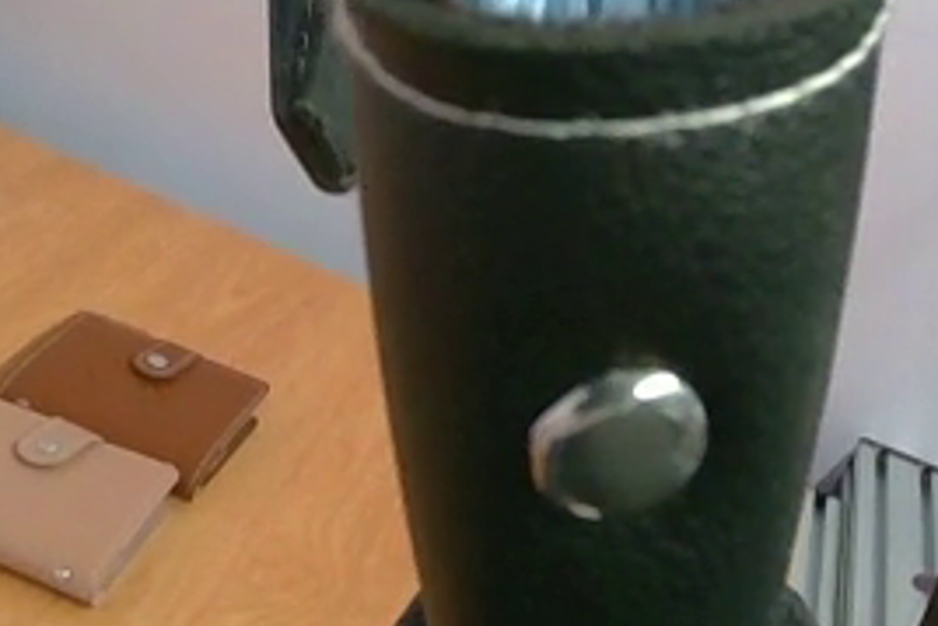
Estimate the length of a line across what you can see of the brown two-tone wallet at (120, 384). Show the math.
Physical size ≈ 11.0 cm
Endpoints: (37, 339), (234, 446)
Size in the image = √((234 − 37)² + (446 − 339)²) = 224 px
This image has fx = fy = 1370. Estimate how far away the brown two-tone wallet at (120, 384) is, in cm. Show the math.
Depth = focal length × physical size ÷ size in the image = 1370 × 11.0 ÷ 224 = 67.3 cm
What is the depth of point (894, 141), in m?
0.791
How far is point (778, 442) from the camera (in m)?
0.057
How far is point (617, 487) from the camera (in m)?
0.055
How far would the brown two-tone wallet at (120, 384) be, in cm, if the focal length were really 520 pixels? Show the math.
Depth = focal length × physical size ÷ size in the image = 520 × 11.0 ÷ 224 = 25.5 cm
